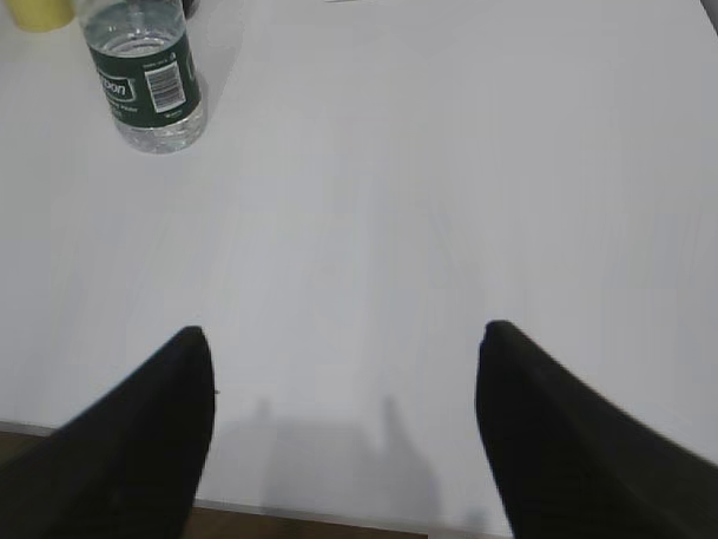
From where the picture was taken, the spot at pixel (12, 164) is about 0.368 m away.
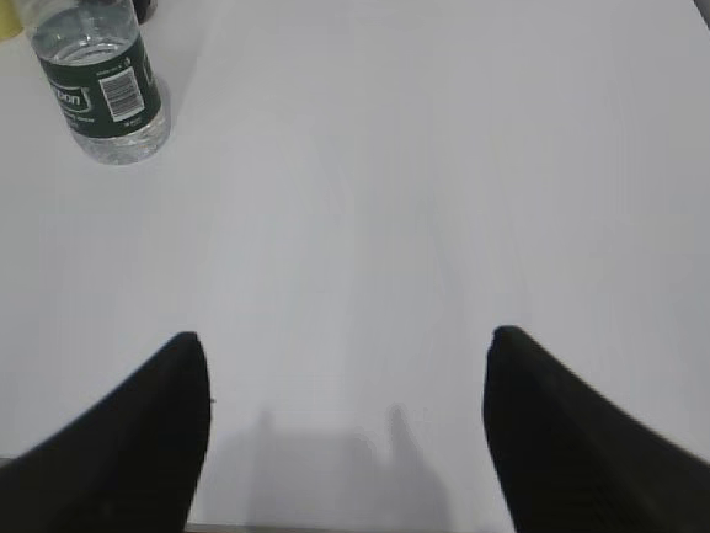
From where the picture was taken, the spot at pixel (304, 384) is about 0.293 m away.
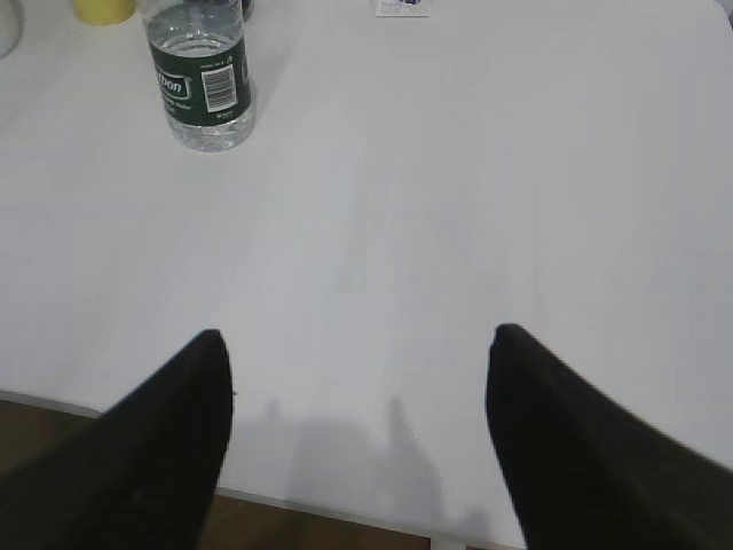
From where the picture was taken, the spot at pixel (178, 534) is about 0.089 m away.
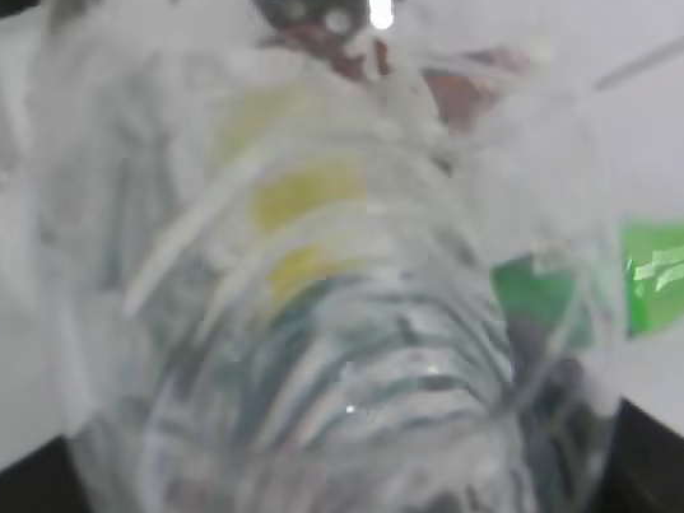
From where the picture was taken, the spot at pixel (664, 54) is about 0.331 m away.
